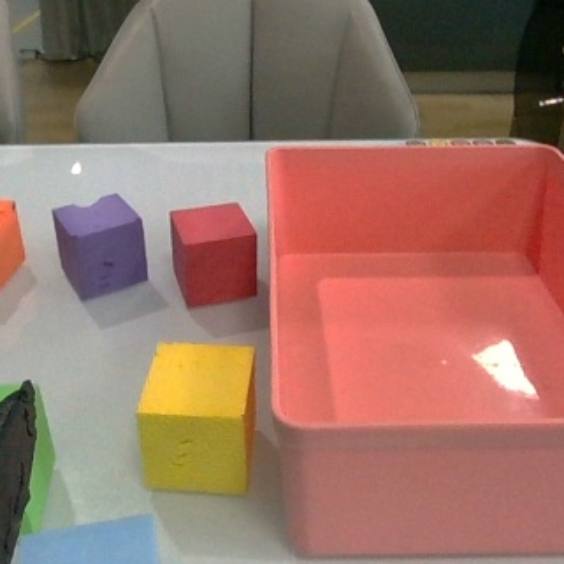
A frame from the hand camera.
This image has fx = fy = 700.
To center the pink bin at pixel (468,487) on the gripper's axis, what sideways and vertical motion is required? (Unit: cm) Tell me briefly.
You'd move 10.0 cm right and 19.9 cm down.
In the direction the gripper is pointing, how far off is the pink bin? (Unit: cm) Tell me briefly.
That'd be 15.5 cm.
